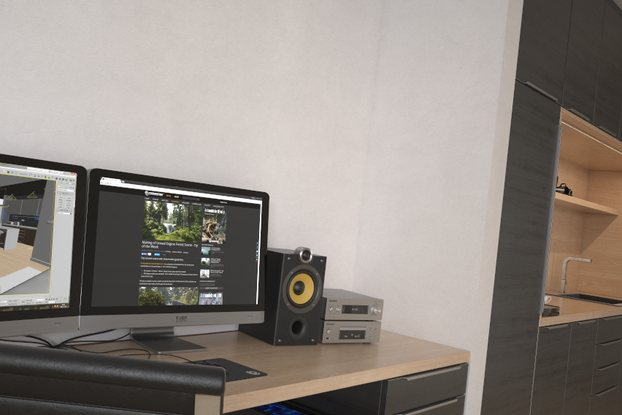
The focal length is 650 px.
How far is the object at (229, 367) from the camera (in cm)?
184.4
